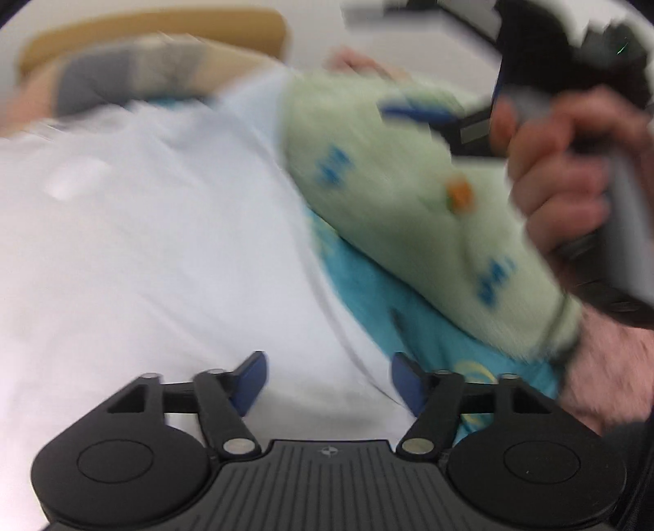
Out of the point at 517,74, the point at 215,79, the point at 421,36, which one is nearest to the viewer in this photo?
the point at 517,74

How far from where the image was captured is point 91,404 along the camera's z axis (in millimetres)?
165

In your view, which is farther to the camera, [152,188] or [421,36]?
[421,36]

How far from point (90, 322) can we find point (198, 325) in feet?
0.333

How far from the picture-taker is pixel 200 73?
0.444 m

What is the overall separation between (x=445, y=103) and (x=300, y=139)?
7.95 inches

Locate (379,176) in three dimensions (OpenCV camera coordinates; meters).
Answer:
(0.058, -0.129, 0.344)

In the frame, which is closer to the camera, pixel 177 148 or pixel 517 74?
pixel 517 74

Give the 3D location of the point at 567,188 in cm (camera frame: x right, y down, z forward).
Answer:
(10.8, -4.4, 10.4)

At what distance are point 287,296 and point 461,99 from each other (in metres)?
0.366

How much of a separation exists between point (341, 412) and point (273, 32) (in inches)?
39.69

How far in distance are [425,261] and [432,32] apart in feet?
3.018

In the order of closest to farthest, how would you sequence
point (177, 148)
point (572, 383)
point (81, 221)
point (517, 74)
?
1. point (517, 74)
2. point (81, 221)
3. point (572, 383)
4. point (177, 148)

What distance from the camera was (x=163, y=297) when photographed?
239mm

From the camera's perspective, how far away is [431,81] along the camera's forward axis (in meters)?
0.405

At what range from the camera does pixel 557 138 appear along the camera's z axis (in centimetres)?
10.3

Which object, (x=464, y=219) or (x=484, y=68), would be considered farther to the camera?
(x=484, y=68)

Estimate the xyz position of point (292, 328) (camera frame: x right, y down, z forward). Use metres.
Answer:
(-0.035, 0.039, 0.270)

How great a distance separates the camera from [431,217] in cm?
32.8

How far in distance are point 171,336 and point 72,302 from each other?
0.109 meters

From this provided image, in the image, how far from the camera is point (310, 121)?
0.350 metres

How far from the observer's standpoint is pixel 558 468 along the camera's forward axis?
0.042 metres

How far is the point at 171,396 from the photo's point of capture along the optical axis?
0.274 feet
